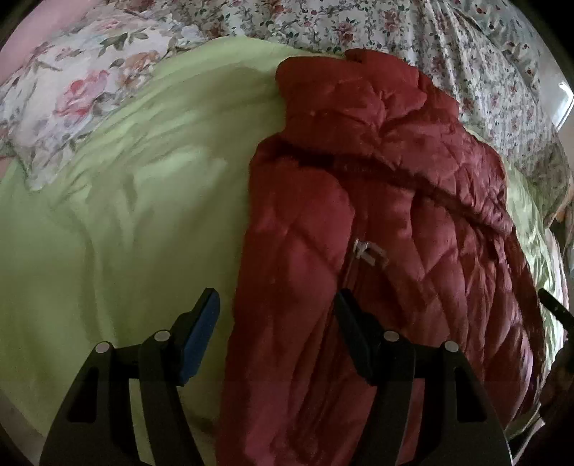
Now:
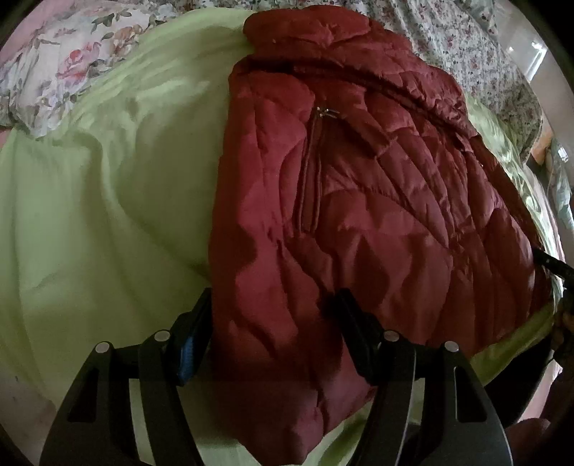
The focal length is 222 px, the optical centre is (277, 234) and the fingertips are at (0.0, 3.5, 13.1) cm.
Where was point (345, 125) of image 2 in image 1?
[383, 278]
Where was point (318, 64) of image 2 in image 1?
[365, 162]
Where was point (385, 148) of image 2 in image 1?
[419, 314]
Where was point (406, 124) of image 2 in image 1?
[448, 247]
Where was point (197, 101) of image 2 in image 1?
[206, 202]
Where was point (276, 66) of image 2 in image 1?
[312, 156]
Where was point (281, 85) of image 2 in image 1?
[314, 199]
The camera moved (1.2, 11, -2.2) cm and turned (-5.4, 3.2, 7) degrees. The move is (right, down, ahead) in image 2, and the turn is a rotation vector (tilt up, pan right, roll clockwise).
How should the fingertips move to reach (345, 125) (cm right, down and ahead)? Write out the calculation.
Same point in image 1: (383, 278)
Lens distortion: too large to triangulate
Depth by eye ≈ 18.2 cm
Right of the camera ≈ 6.4 cm
Down from the camera ≈ -10.2 cm
Offset = (right, down, depth) - fingertips = (6.4, -10.2, 18.2) - (0.0, 3.5, 13.1) = (6.4, -13.7, 5.1) cm
Between the fingers? no
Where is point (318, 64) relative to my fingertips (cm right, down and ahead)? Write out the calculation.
Same point in image 1: (365, 162)
Lens distortion: too large to triangulate
Depth by eye ≈ 20.4 cm
Right of the camera ≈ 4.9 cm
Down from the camera ≈ -20.3 cm
Offset = (right, down, depth) - fingertips = (4.9, -20.3, 20.4) - (0.0, 3.5, 13.1) = (4.9, -23.8, 7.3) cm
Between the fingers? no
